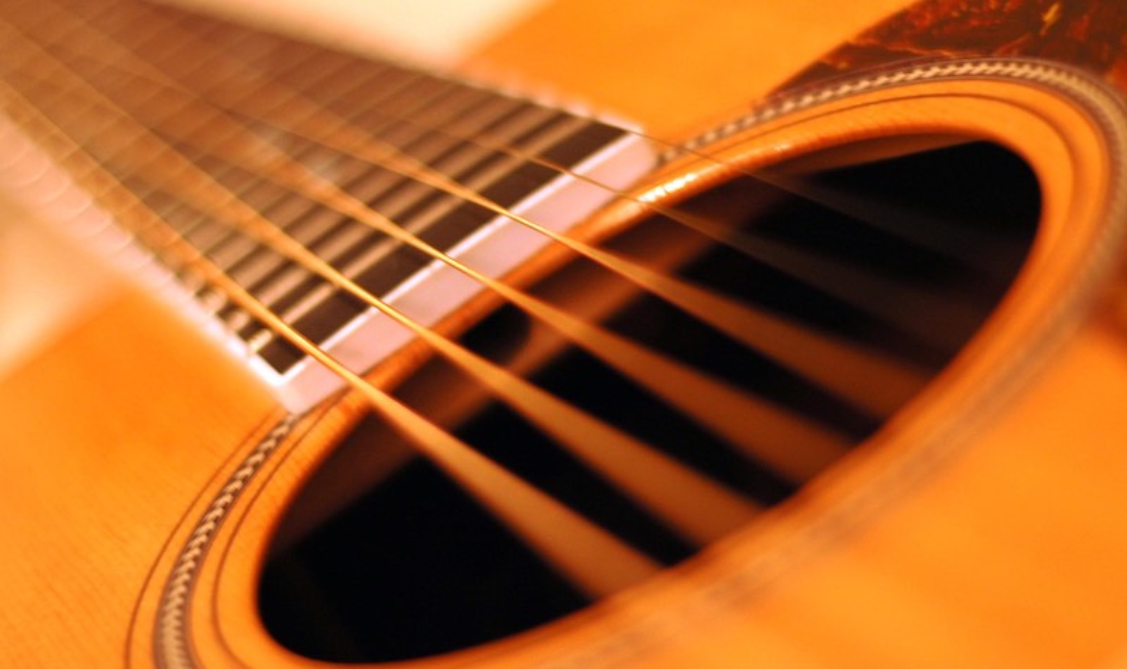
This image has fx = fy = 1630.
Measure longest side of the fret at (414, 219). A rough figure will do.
~0.05m
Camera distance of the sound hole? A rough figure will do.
~0.20m
